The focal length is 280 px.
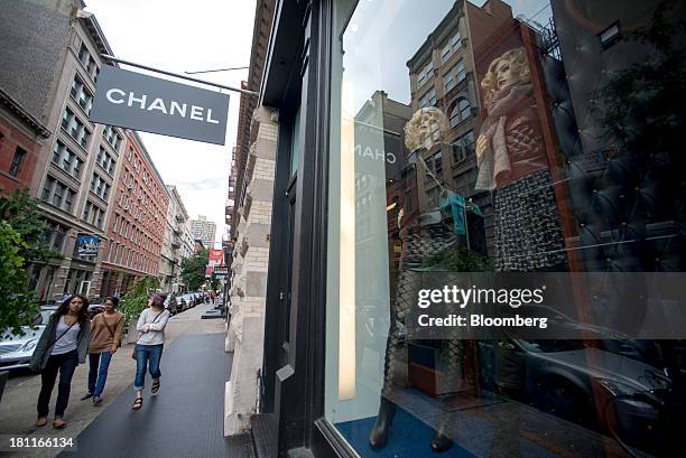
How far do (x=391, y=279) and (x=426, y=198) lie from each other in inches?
23.4

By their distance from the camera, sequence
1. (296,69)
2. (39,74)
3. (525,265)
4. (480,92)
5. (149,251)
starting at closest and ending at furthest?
(525,265) → (480,92) → (296,69) → (39,74) → (149,251)

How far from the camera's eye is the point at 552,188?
147cm

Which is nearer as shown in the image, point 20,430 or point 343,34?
point 343,34

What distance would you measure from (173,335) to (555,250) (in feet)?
46.3

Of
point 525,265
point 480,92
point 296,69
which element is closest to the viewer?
point 525,265

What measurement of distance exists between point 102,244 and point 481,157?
121 ft

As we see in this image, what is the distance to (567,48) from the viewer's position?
1498 mm

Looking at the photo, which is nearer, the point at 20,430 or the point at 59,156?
the point at 20,430

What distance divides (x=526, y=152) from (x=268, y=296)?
2.95 meters

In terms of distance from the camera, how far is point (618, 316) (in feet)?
3.60

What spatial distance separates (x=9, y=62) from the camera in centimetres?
1825

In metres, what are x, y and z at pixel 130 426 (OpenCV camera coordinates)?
(-2.77, 2.58, 3.66)

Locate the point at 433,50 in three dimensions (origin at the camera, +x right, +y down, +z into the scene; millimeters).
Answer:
(646, -1276, 2006)

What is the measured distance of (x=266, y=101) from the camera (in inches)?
142

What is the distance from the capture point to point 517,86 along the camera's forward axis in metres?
1.65

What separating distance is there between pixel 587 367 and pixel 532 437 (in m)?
0.49

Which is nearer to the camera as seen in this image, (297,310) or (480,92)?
(297,310)

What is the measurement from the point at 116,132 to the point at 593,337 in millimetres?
38068

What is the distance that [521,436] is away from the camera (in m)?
1.41

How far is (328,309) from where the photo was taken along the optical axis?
4.91 ft

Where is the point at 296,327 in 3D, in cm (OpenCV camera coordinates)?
(-24, 51, 146)

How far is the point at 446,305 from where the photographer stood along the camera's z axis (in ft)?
4.24
